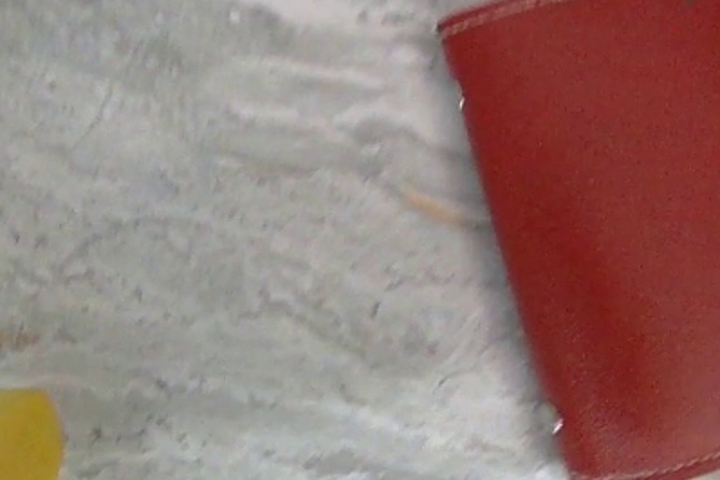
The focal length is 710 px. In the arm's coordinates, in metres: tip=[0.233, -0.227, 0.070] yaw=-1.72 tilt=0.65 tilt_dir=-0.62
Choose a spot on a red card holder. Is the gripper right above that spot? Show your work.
Red card holder: pixel (686, 231)
Going straight down, the gripper lands at: (321, 367)
Error right in the image: about 0.074 m
Error up in the image: about 0.027 m
Image right, in the arm's axes = (cos(yaw), sin(yaw)) = (cos(-1.72), sin(-1.72)) = (-0.149, -0.989)
Image up, in the arm's axes = (-sin(yaw), cos(yaw)) = (0.989, -0.149)
Move = error right * image right + error up * image up = 0.074 * (-0.149, -0.989) + 0.027 * (0.989, -0.149) = (0.016, -0.077) m
New position = tip + move = (0.233, -0.227) + (0.016, -0.077) = (0.249, -0.304) m
Length of the move = sqrt(0.016^2 + (-0.077)^2) = 0.079 m
Lined up (within 0.02 m)? 0.079 >= 0.02, so no
